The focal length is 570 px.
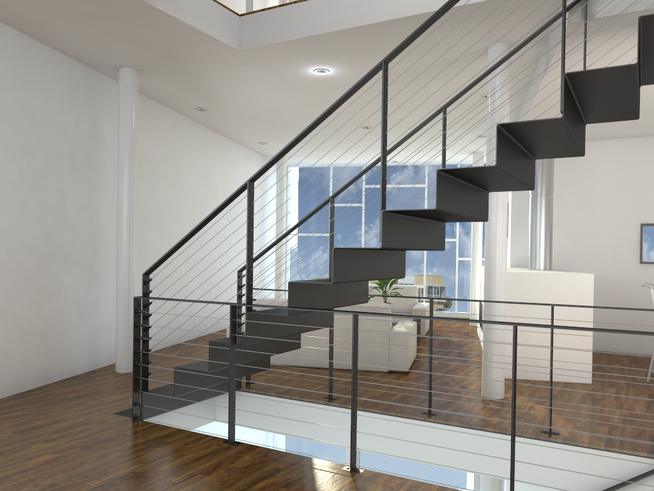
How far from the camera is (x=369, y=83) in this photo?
476 centimetres

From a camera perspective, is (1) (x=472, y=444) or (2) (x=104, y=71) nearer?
(1) (x=472, y=444)

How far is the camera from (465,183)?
9.09ft

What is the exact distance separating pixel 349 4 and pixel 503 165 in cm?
184

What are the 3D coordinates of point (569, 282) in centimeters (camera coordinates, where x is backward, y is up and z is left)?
(-439, -17, -188)

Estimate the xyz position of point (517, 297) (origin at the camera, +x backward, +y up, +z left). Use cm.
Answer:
(-447, -29, -151)

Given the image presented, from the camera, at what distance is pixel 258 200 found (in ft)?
27.1

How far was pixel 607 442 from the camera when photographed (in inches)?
117

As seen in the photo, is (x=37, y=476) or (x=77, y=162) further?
(x=77, y=162)

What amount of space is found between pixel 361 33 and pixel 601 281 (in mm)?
3855

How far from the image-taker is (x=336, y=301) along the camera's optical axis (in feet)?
10.4

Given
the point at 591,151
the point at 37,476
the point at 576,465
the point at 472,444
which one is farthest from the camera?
the point at 591,151

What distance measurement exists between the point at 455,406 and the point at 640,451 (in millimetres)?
1089

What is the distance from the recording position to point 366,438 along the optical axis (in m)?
3.56

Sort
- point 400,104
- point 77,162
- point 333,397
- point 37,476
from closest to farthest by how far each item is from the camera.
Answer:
point 37,476, point 333,397, point 77,162, point 400,104

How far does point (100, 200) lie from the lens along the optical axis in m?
4.62

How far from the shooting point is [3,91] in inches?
143

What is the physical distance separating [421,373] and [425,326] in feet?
6.92

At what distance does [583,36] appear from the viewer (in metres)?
3.15

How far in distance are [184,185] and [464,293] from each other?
4.84m

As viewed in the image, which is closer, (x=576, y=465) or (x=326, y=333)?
(x=576, y=465)

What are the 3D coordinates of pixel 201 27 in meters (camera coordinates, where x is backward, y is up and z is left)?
(-3.69, 1.51, 0.82)

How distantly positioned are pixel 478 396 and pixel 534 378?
80cm
